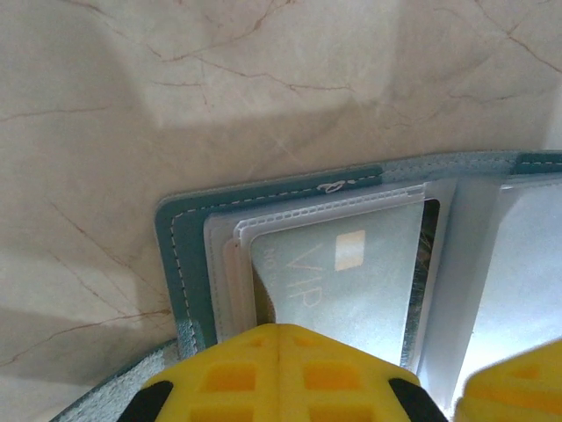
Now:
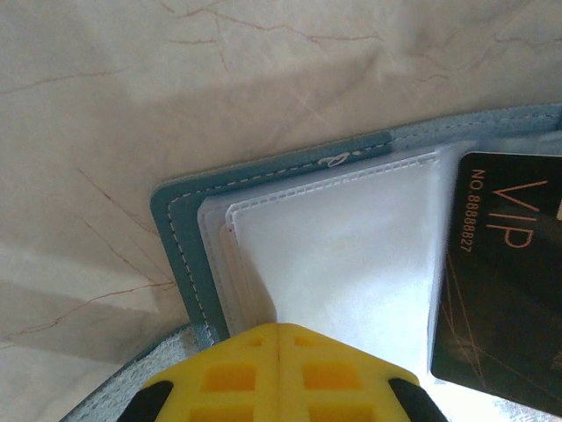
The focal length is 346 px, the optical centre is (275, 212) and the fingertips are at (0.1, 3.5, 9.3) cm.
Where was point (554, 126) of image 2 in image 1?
[510, 170]
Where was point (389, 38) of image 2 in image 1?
[359, 89]
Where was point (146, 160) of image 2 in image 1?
[122, 194]
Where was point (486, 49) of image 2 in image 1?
[441, 103]
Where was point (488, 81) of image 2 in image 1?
[443, 130]
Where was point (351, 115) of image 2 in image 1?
[323, 157]
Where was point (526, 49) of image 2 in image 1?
[475, 105]
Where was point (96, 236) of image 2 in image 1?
[63, 268]
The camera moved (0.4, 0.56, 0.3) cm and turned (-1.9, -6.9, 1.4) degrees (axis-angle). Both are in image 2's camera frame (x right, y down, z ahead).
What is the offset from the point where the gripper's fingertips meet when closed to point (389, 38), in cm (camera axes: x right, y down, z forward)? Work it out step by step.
In image 1: (359, 89)
Lens distortion: small
Corrected for the turn = (359, 89) rotated by (1.9, 6.9, -1.4) degrees = (403, 68)
Parallax in y = 68 - 38 = 30 px
Pixels from centre = 68 - 212 = -144 px
Depth = (focal length * move down - pixels from centre * move ahead) / parallax = (346 * 0.56 - (-144) * 0.3) / 30 = (193.76 - (-43.2)) / 30 = 236.96 / 30 = 7.9 cm
Right of the camera = (x - centre x) * depth / focal length = (389 - 275) * 7.9 / 346 = 2.6 cm
Down from the camera = (y - centre y) * depth / focal length = (38 - 212) * 7.9 / 346 = -4.0 cm
Offset = (right, down, depth) - fingertips = (2.6, -4.0, 7.9) - (0.1, 3.5, 9.3) = (2.5, -7.5, -1.4) cm
Would closing now pinch that exact spot? no
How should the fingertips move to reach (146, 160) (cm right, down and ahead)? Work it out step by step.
In image 1: (122, 194)
Lens distortion: small
Corrected for the turn = (122, 194) rotated by (1.9, 6.9, -1.4) degrees = (169, 187)
Parallax in y = 187 - 160 = 27 px
Pixels from centre = 187 - 212 = -25 px
Depth = (focal length * move down - pixels from centre * move ahead) / parallax = (346 * 0.56 - (-25) * 0.3) / 27 = (193.76 - (-7.5)) / 27 = 201.26 / 27 = 7.5 cm
Right of the camera = (x - centre x) * depth / focal length = (146 - 275) * 7.5 / 346 = -2.8 cm
Down from the camera = (y - centre y) * depth / focal length = (160 - 212) * 7.5 / 346 = -1.1 cm
Offset = (right, down, depth) - fingertips = (-2.8, -1.1, 7.5) - (0.1, 3.5, 9.3) = (-2.9, -4.6, -1.8) cm
Would closing now pinch that exact spot? no
